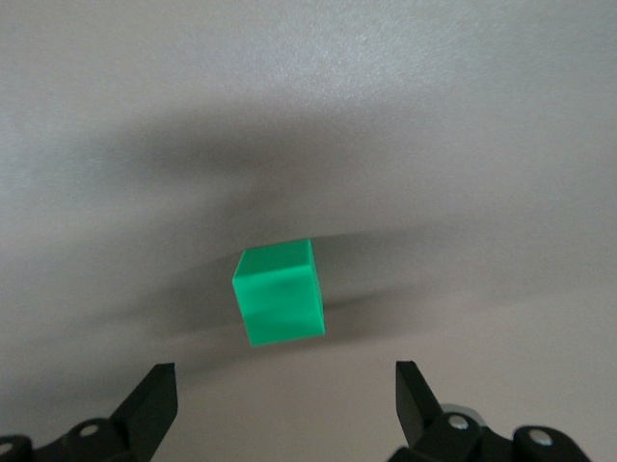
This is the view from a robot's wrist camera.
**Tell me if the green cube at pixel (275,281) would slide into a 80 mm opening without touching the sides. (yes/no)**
Yes.

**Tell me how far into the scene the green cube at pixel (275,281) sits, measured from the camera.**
6 in.

